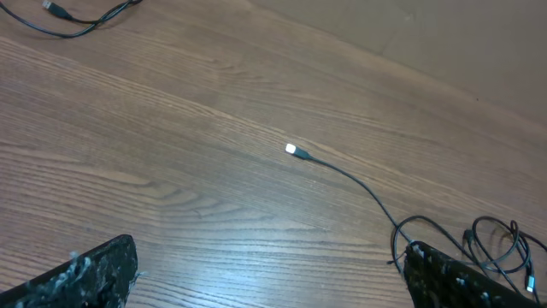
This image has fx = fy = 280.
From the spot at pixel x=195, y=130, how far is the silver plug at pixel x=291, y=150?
Approx. 6.6 in

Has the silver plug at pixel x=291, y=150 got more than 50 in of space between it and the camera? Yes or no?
No

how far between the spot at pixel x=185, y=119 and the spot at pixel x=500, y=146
Approx. 30.5 in

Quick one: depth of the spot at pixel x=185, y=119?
Approx. 17.9 in

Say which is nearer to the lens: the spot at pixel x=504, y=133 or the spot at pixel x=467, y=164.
The spot at pixel x=467, y=164

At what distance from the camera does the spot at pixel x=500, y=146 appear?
Approx. 27.9 in

